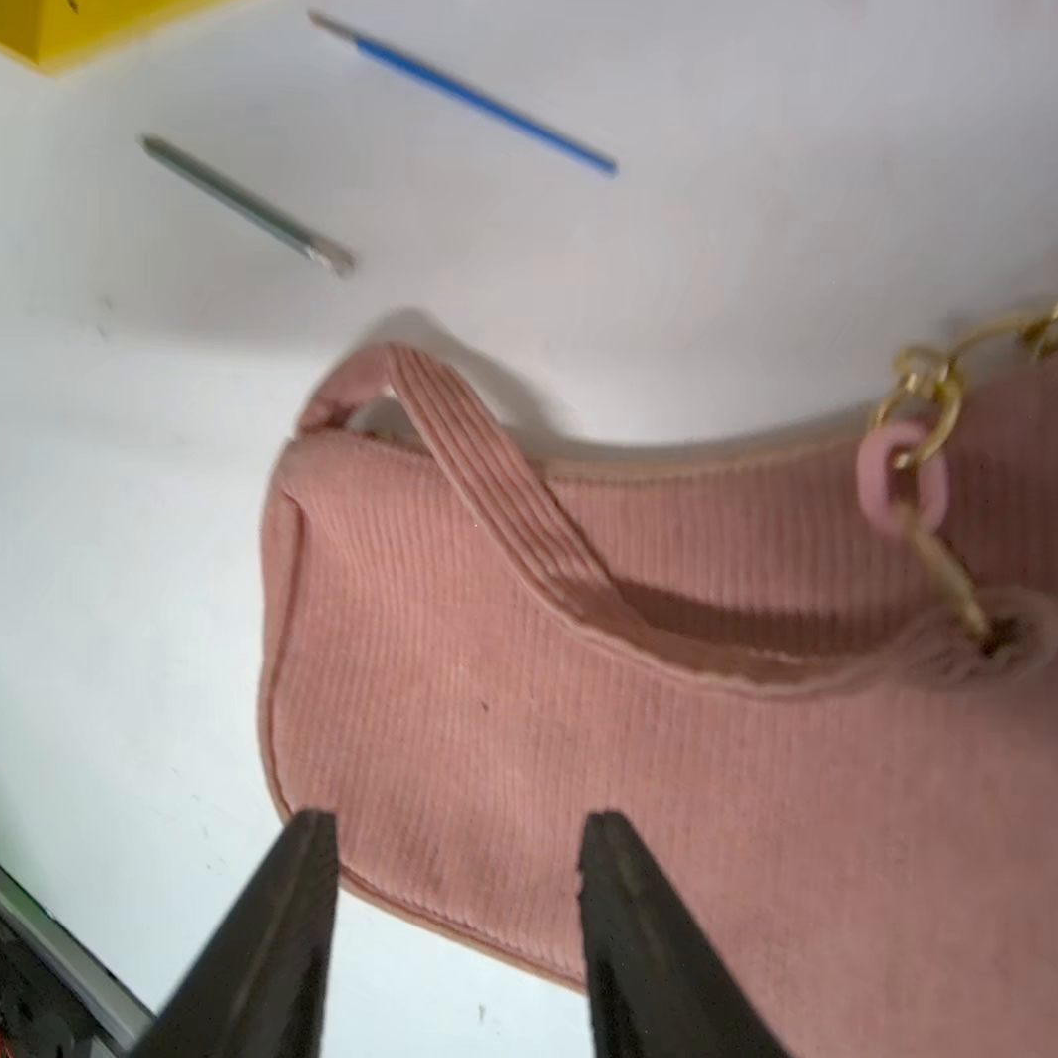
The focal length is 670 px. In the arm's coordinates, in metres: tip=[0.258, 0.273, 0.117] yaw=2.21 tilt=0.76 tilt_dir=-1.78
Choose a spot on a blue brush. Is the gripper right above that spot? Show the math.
Blue brush: pixel (381, 51)
Where the gripper would land: (653, 688)
Error right in the image ≈ -0.104 m
Error up in the image ≈ 0.213 m
Image right, in the arm's axes = (cos(yaw), sin(yaw)) = (cos(2.21), sin(2.21)) = (-0.597, 0.803)
Image up, in the arm's axes = (-sin(yaw), cos(yaw)) = (-0.803, -0.597)
Move = error right * image right + error up * image up = -0.104 * (-0.597, 0.803) + 0.213 * (-0.803, -0.597) = (-0.109, -0.211) m
Goal = tip + move = (0.258, 0.273) + (-0.109, -0.211) = (0.149, 0.062) m
Distance to move = sqrt((-0.109)^2 + (-0.211)^2) = 0.237 m
Lined up (within 0.02 m)? 0.237 >= 0.02, so no
